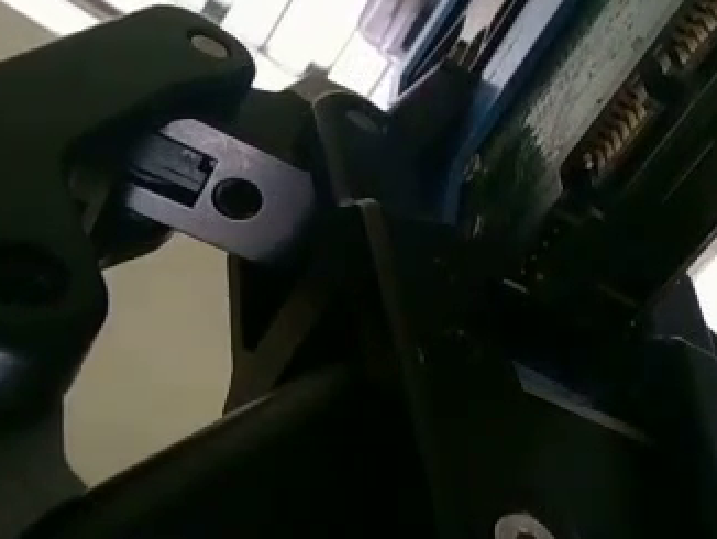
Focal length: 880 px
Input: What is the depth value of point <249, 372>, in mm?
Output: 108 mm
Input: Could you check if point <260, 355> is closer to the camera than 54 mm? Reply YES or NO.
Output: NO
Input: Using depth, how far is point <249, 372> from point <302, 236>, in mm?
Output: 18 mm
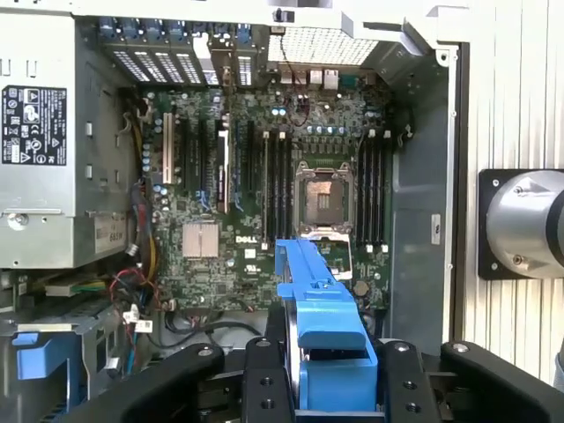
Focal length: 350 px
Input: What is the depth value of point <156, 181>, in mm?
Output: 438 mm
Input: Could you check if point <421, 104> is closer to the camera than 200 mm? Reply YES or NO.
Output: NO
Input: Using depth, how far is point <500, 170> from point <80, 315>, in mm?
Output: 561 mm
